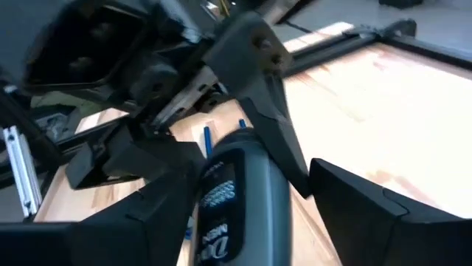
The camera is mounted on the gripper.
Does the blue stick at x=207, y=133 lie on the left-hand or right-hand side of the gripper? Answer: left
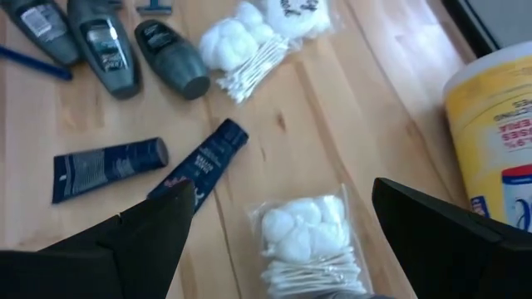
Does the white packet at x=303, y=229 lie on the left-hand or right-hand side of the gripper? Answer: right
